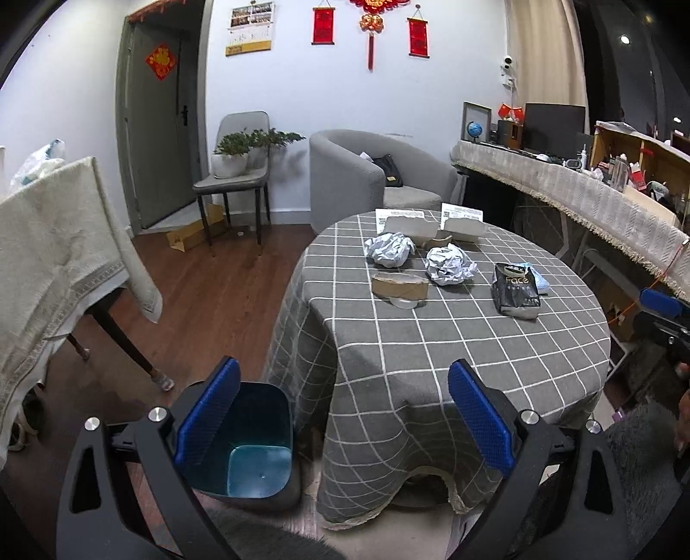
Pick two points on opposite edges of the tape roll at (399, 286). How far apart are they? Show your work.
Actual size: about 5.9 cm
Opposite edges: (371, 287), (427, 293)
Size in pixels = sqrt((427 - 371)^2 + (293 - 287)^2) = 56 px
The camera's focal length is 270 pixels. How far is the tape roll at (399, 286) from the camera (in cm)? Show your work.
Depth = focal length * actual size / size in pixels = 270 * 5.9 / 56 = 28.4 cm
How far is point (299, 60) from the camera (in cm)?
121.1
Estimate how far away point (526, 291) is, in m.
0.255
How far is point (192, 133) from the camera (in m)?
2.100
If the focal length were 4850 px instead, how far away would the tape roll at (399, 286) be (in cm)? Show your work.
Depth = focal length * actual size / size in pixels = 4850 * 5.9 / 56 = 511.0 cm
